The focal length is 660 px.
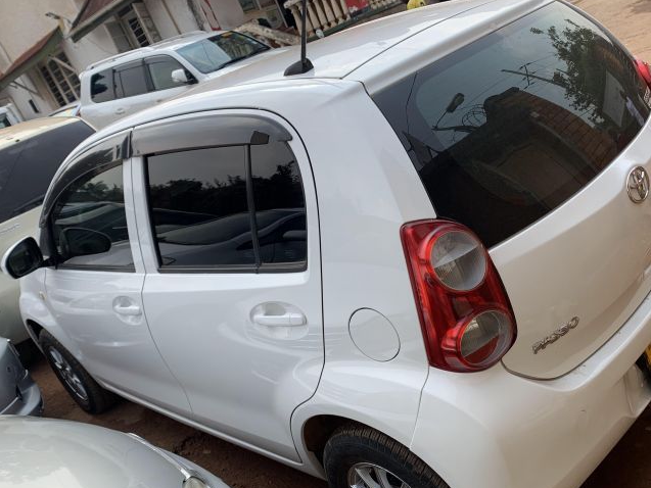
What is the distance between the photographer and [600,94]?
2237 mm

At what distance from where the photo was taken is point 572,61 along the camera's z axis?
7.48ft

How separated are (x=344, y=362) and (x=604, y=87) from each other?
1.31m

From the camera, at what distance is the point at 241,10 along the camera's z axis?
16.6 metres

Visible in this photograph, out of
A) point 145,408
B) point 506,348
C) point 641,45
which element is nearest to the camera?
point 506,348

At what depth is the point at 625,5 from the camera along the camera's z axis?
10963mm

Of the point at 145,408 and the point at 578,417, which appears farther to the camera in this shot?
the point at 145,408

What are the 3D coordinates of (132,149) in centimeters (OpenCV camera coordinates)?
(-77, -37, 270)

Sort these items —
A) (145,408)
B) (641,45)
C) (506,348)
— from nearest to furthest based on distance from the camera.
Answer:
(506,348), (145,408), (641,45)

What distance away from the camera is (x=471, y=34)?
216 centimetres

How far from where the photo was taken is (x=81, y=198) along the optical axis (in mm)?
3213

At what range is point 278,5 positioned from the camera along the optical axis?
1776 cm

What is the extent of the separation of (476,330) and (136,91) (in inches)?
395

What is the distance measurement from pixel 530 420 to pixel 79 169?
234 centimetres

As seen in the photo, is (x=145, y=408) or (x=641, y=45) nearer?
(x=145, y=408)

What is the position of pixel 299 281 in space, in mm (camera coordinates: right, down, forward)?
(-79, 117, 2068)

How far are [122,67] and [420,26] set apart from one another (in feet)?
31.5

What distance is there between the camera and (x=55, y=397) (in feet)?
15.8

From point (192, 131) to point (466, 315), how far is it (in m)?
1.23

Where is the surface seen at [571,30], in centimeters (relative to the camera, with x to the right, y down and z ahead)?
(90, -78, 241)

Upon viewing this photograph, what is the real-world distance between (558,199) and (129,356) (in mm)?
2070

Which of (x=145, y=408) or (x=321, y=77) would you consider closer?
(x=321, y=77)

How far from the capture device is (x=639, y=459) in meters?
2.41
